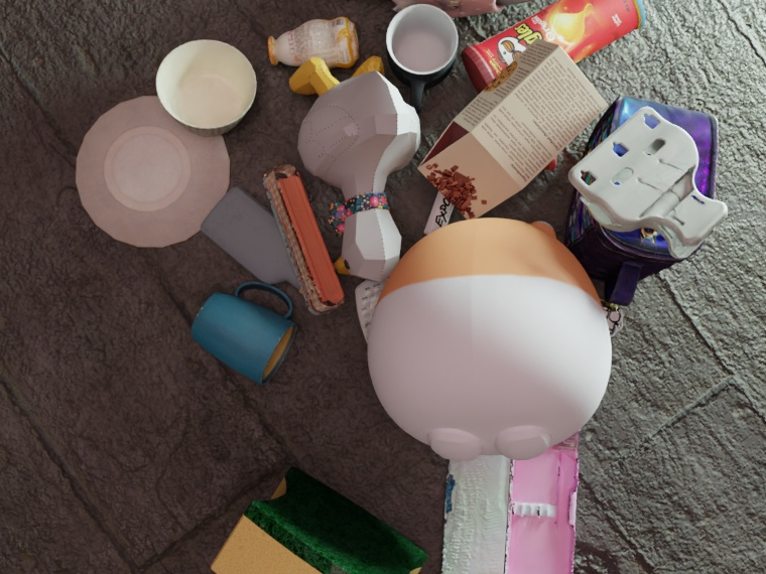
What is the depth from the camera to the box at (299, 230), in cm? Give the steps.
Edge pixels: (277, 166), (327, 312)
Real size across the view ~ 18.1 cm
Size in pixels = sqrt((327 - 277)**2 + (312 - 166)**2) = 154 px
Focal length ~ 920 px
Distance = focal length * real size / size in pixels = 920 * 18.1 / 154 = 108.1 cm
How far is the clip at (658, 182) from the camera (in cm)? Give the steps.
Edge pixels: (604, 138), (698, 247)
Real size across the view ~ 14.7 cm
Size in pixels = sqrt((698 - 604)**2 + (247 - 138)**2) = 144 px
Distance = focal length * real size / size in pixels = 920 * 14.7 / 144 = 93.9 cm
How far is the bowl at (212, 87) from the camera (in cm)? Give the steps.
Edge pixels: (155, 87), (257, 87)
Real size across the view ~ 12.2 cm
Size in pixels = 257 - 155 = 102 px
Distance = focal length * real size / size in pixels = 920 * 12.2 / 102 = 110.0 cm
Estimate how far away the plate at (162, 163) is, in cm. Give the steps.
Edge pixels: (75, 171), (230, 171)
Real size across the view ~ 19.0 cm
Size in pixels = 230 - 75 = 155 px
Distance = focal length * real size / size in pixels = 920 * 19.0 / 155 = 112.8 cm
